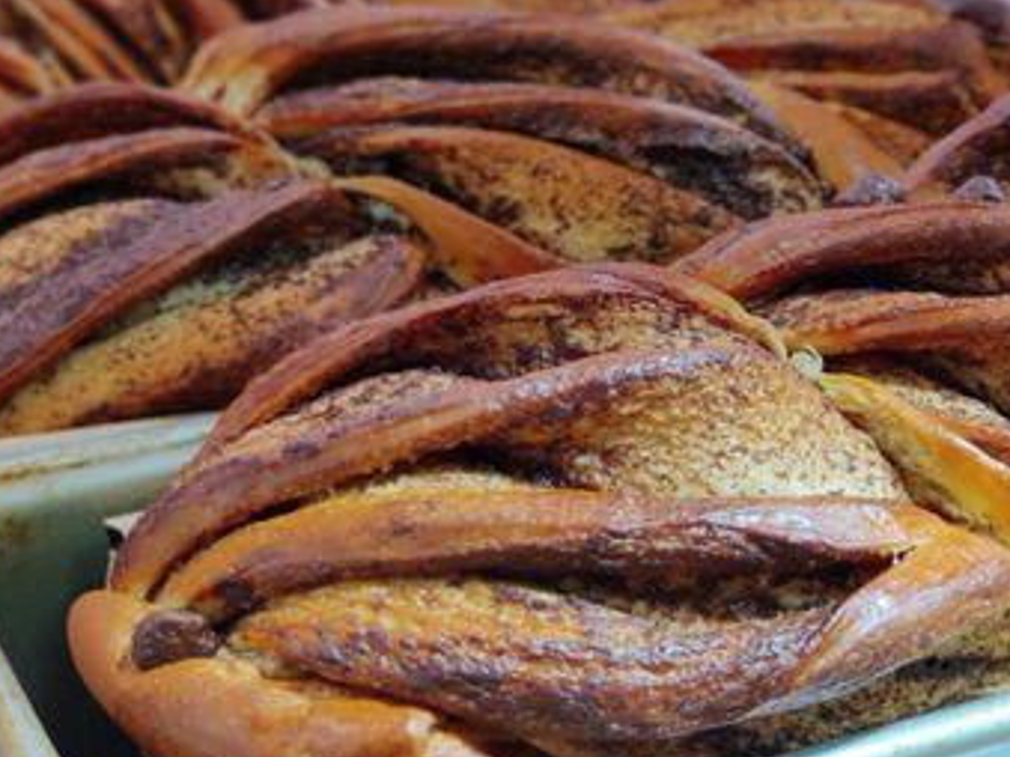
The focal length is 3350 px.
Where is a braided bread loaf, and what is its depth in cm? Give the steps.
Location: (534, 570)
Edge pixels: (78, 606), (1008, 552)
Span in the image = sqrt((1008 - 78)^2 + (606 - 552)^2) = 932 px
Real span: about 11.5 cm
Distance from the camera = focal length * real span / span in the image = 3350 * 11.5 / 932 = 41.3 cm
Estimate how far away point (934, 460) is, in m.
0.43
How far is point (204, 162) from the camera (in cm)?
53.4
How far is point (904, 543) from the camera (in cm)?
41.7
